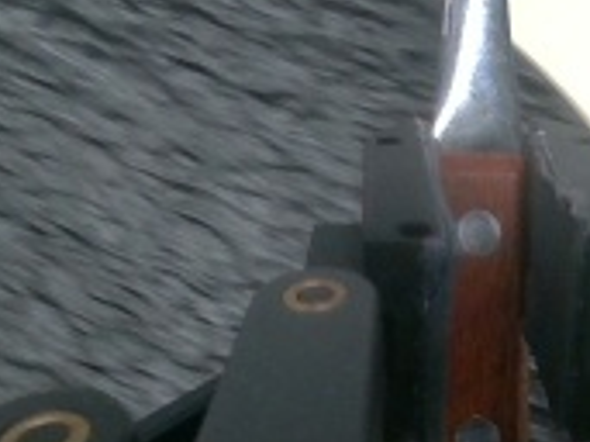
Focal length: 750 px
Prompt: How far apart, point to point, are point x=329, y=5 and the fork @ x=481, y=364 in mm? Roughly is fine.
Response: about 90 millimetres

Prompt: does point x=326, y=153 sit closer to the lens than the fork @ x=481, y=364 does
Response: no

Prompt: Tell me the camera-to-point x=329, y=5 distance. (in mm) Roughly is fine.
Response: about 159 millimetres

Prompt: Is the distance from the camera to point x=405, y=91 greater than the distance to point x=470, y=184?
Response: yes

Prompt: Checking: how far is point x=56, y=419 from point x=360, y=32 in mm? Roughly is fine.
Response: about 110 millimetres

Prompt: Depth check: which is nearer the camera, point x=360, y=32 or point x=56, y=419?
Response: point x=56, y=419

